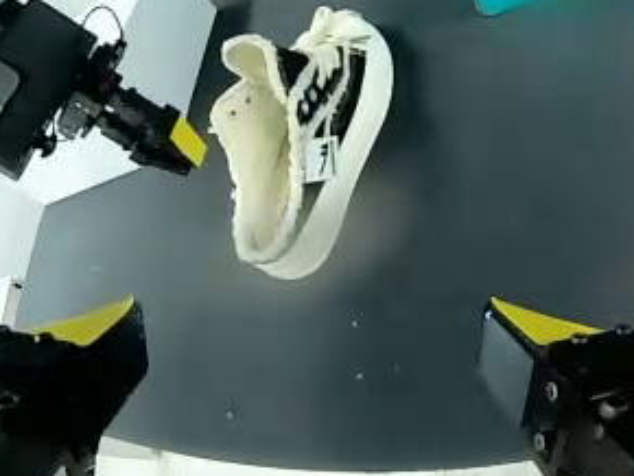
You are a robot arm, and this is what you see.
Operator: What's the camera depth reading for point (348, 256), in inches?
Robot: 14.5
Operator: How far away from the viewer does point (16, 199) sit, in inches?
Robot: 54.3
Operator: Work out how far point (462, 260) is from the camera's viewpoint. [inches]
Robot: 12.5
